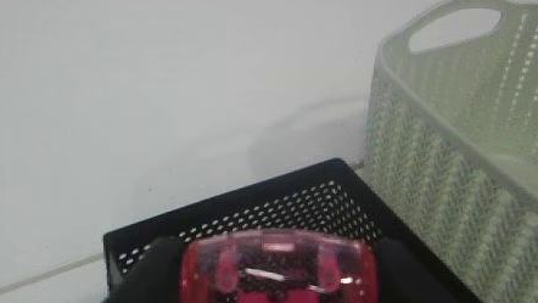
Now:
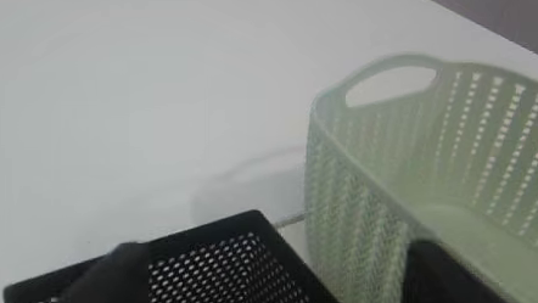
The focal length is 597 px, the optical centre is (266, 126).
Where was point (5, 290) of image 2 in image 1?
[104, 237]
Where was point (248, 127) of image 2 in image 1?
[298, 74]
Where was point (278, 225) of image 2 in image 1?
hidden
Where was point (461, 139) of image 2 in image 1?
[524, 85]
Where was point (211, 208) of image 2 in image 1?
[266, 156]
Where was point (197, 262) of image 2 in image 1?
[280, 210]
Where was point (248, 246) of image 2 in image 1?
[328, 195]
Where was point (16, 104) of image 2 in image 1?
[68, 52]
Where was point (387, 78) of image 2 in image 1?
[438, 22]
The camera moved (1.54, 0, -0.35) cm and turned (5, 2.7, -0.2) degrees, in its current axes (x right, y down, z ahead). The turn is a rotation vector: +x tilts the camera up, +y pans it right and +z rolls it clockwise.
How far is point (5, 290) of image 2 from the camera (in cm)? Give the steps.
Same point in image 1: (104, 237)
Lens distortion: small
Without the rotation = (104, 237) rotated by (-5, -2.7, 0.2) degrees = (69, 293)
Disparity in x = 69 − 5 = 64 px
Pixels from centre = 69 − 266 = -197 px
Depth = (focal length × move right − pixels from centre × move ahead) ÷ disparity = (597 × 1.54 − (-197) × (-0.35)) ÷ 64 = (919.38 − 68.95) ÷ 64 = 850.43 ÷ 64 = 13.3 cm
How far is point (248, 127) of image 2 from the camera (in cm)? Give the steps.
Same point in image 1: (298, 74)
Lens distortion: small
Without the rotation = (298, 74) rotated by (-5, -2.7, 0.2) degrees = (270, 126)
Disparity in x = 270 − 248 = 22 px
Pixels from centre = 270 − 266 = 4 px
Depth = (focal length × move right − pixels from centre × move ahead) ÷ disparity = (597 × 1.54 − 4 × (-0.35)) ÷ 22 = (919.38 − (-1.4)) ÷ 22 = 920.78 ÷ 22 = 41.9 cm
